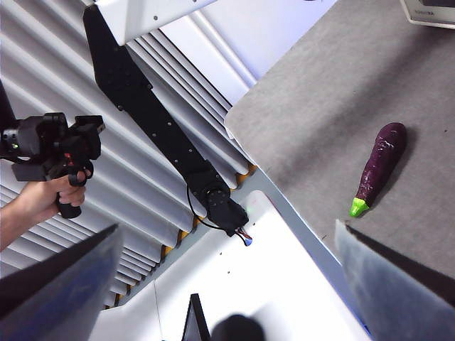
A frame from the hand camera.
**Question:** depth of the eggplant @ (389, 145)
[meters] Number only.
**Answer:** 0.497

**Question:** In order to align with the eggplant @ (389, 145), should the arm translate left or right?
**Answer:** right

